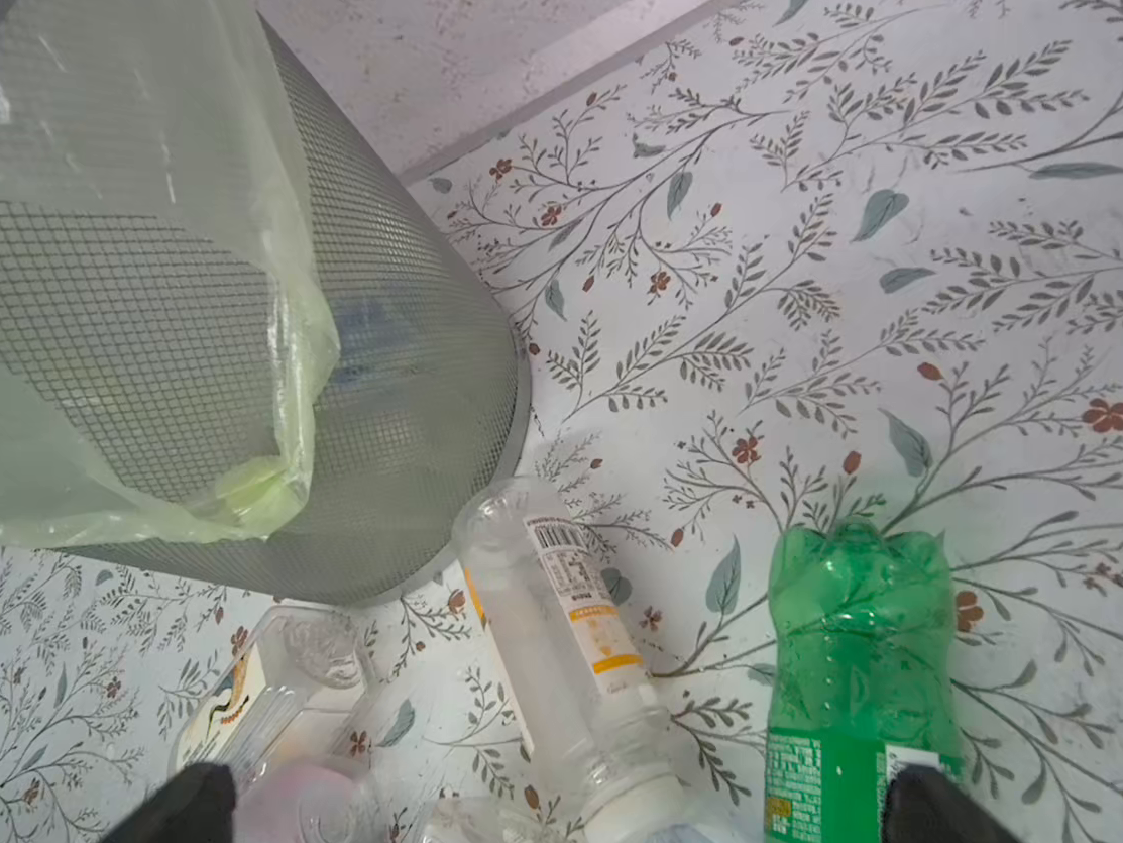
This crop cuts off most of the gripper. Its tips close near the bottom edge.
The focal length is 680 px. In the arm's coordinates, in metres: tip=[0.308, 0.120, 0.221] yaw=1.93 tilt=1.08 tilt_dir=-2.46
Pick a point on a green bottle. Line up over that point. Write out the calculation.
Green bottle: pixel (853, 667)
Where the gripper would land: (805, 818)
Gap right in the picture ≈ 0.022 m
Gap up in the picture ≈ 0.040 m
Picture right, in the arm's axes = (cos(yaw), sin(yaw)) = (cos(1.93), sin(1.93)) = (-0.352, 0.936)
Picture up, in the arm's axes = (-sin(yaw), cos(yaw)) = (-0.936, -0.352)
Move = gap right × picture right + gap up × picture up = 0.022 × (-0.352, 0.936) + 0.040 × (-0.936, -0.352) = (-0.045, 0.007) m
Goal = tip + move = (0.308, 0.120) + (-0.045, 0.007) = (0.263, 0.127) m
Distance to move = √((-0.045)² + 0.007²) = 0.046 m
Lined up before moving (within 0.02 m)? 0.046 ≥ 0.02, so no
